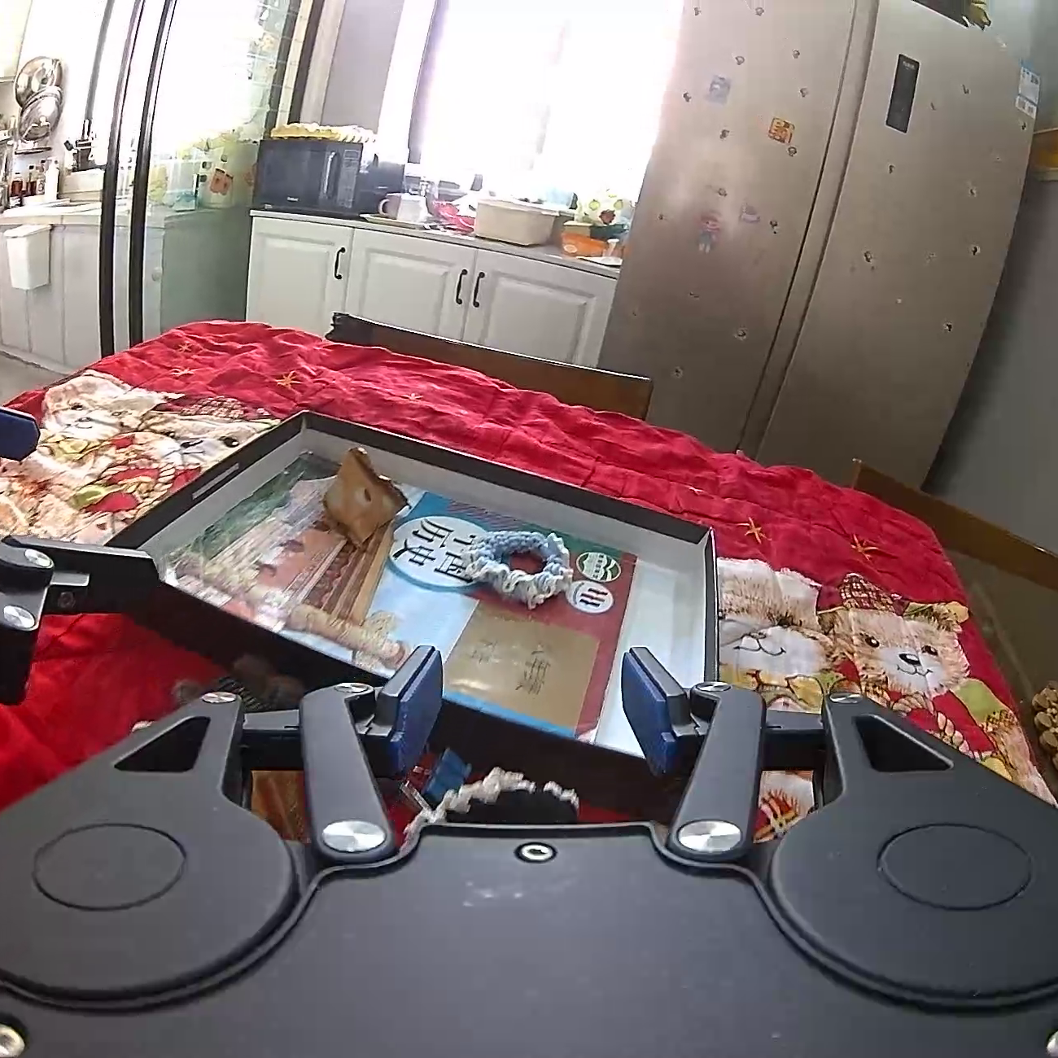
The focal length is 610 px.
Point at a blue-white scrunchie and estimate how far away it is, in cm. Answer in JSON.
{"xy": [486, 556], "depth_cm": 36.7}
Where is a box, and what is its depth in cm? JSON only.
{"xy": [255, 567], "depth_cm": 33.1}
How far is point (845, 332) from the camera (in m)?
1.243
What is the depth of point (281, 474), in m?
0.419
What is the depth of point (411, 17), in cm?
172.3
